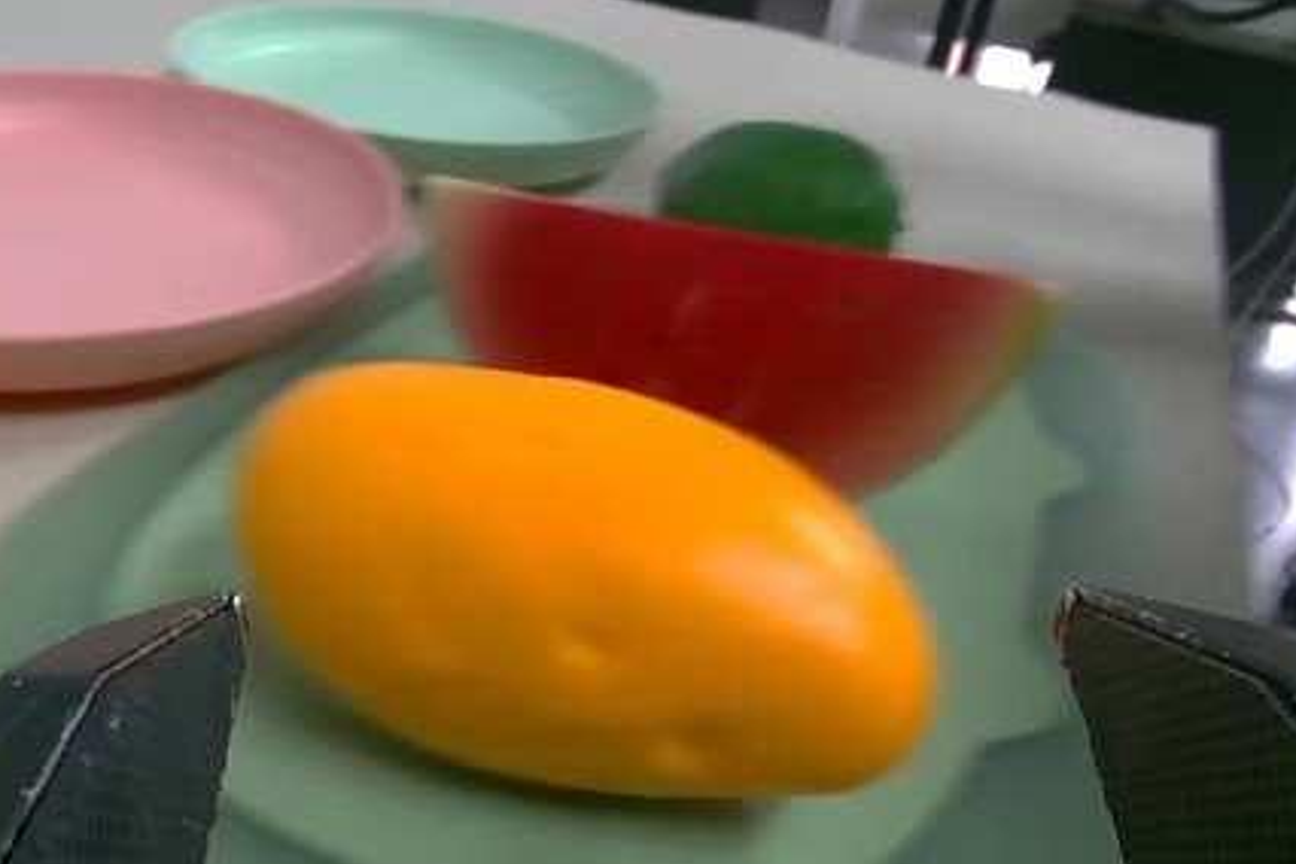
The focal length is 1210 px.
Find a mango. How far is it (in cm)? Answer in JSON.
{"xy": [558, 582], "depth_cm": 15.1}
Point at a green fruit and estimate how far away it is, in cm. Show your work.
Position in the image: (795, 181)
Edges: (674, 162), (900, 198)
Apparent size = √((900 − 674)² + (198 − 162)²) = 229 px
Physical size ≈ 6.4 cm
Distance = focal length × physical size / apparent size = 1210 × 6.4 / 229 = 33.8 cm
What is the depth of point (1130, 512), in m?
0.29
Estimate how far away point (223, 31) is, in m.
0.50
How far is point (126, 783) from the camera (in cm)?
7.6
